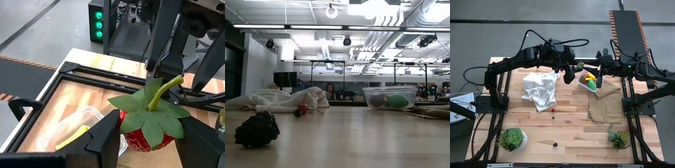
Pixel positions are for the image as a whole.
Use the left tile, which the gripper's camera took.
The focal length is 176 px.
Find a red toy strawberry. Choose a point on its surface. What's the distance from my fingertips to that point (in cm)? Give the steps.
Where the fingertips would meet: pixel (150, 118), depth ≈ 11.0 cm
Red toy strawberry: pixel (145, 131), depth ≈ 9.1 cm
Forward = object depth - fingertip depth = 9.1 - 11.0 = -1.9 cm
Right of the fingertips ≈ -0.4 cm
Down from the fingertips ≈ 0.3 cm
Total distance = sqrt(forward^2 + right^2 + down^2) = sqrt((-1.9)^2 + (-0.4)^2 + 0.3^2) = 2.0 cm
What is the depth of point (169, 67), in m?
0.518
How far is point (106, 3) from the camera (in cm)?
145.3
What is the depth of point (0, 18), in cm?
239.9
